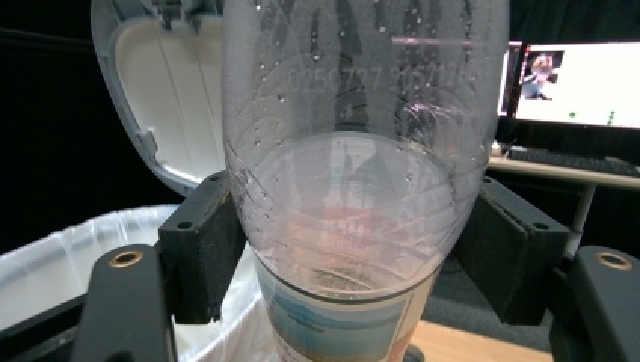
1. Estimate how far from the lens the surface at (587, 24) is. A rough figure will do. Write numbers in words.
one hundred forty-nine centimetres
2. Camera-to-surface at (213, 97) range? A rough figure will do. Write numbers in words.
twenty-seven centimetres
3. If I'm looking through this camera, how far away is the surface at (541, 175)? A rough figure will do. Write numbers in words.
one hundred twenty-six centimetres
